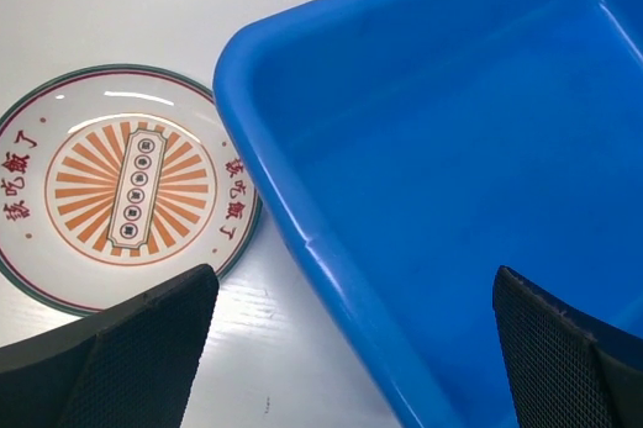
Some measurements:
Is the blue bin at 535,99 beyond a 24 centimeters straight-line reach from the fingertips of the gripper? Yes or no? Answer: Yes
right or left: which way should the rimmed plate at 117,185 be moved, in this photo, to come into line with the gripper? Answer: Right
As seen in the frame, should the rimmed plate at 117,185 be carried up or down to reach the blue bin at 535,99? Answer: Up
